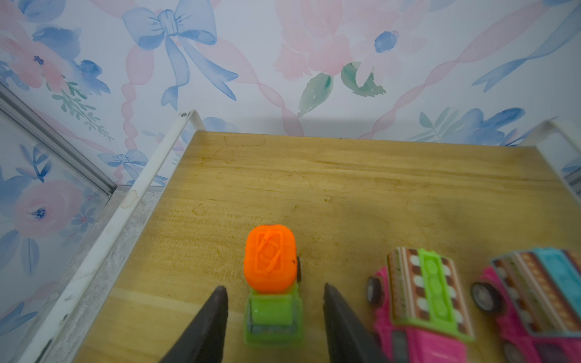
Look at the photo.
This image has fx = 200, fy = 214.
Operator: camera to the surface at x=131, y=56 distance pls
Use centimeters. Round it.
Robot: That's 35 centimetres.
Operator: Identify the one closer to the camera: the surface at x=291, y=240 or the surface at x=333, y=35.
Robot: The surface at x=291, y=240 is closest.
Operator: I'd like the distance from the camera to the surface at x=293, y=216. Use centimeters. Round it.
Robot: That's 14 centimetres.
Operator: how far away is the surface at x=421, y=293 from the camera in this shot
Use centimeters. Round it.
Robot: Maybe 8 centimetres.
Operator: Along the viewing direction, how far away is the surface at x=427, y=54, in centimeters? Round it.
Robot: Approximately 31 centimetres.
